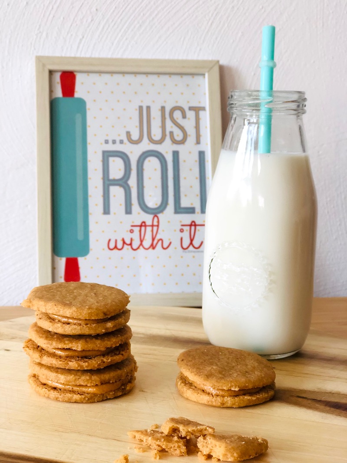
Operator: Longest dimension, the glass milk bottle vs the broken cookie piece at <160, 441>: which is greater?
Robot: glass milk bottle
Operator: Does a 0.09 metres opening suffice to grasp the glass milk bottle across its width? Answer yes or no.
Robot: Yes.
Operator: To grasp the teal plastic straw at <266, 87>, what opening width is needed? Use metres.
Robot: 0.007
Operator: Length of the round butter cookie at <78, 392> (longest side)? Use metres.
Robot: 0.054
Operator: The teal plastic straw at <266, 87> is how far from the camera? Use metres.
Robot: 0.492
